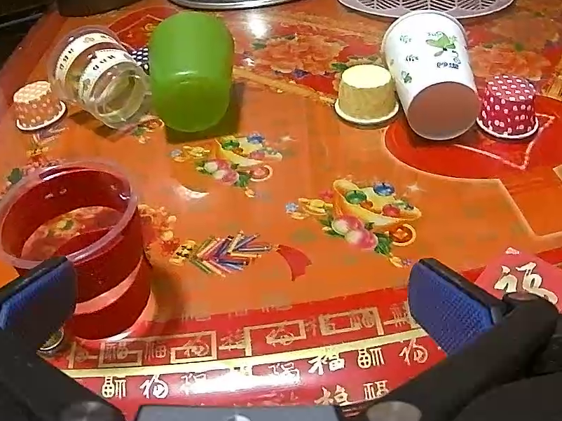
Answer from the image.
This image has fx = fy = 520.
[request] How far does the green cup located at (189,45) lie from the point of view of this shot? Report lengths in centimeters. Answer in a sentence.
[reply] The depth of the green cup located at (189,45) is 39.3cm.
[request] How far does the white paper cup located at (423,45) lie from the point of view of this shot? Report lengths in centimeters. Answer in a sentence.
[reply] The depth of the white paper cup located at (423,45) is 34.6cm.
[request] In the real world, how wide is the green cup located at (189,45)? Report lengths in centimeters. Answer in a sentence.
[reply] The green cup located at (189,45) has a width of 6.2cm.
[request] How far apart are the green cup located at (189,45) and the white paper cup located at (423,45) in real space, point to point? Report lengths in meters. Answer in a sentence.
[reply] The distance from the green cup located at (189,45) to the white paper cup located at (423,45) is 0.173m.
